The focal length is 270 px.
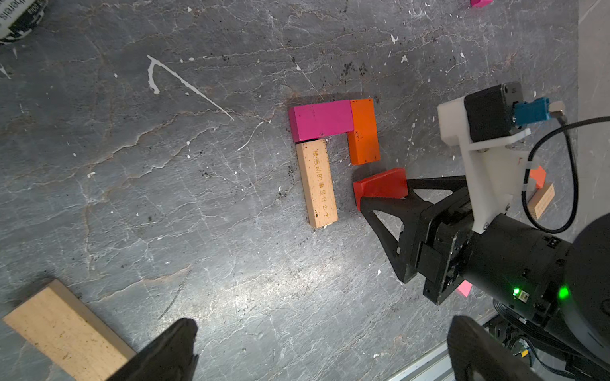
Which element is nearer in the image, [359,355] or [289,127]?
[289,127]

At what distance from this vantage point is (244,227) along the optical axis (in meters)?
0.234

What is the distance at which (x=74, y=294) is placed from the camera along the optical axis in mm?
189

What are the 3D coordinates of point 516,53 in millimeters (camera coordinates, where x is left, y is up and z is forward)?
(-342, 208, 403)

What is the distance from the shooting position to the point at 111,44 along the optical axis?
0.619ft

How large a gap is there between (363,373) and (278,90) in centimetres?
29.8

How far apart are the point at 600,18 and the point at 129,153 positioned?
0.858 metres

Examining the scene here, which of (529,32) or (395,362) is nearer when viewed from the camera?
(395,362)

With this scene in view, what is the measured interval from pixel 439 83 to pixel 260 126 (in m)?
0.244

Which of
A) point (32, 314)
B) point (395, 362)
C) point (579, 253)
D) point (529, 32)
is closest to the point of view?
point (579, 253)

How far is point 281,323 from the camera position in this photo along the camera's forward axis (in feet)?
0.837

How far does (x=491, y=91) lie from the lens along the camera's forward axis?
6.33 inches

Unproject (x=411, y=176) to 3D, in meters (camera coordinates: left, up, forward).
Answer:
(-0.131, 0.017, 0.317)

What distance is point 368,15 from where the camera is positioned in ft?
0.905

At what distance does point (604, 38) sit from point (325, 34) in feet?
2.204

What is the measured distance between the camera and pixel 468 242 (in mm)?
192

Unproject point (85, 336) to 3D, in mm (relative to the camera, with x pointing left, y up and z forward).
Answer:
(139, -87, 182)

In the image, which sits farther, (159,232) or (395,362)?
(395,362)

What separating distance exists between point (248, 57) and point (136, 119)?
97 millimetres

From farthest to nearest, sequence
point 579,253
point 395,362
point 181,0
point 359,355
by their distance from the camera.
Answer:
point 395,362, point 359,355, point 181,0, point 579,253

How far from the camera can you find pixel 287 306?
0.841ft

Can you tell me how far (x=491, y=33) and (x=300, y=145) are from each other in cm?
35.8

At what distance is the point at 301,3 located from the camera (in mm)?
244
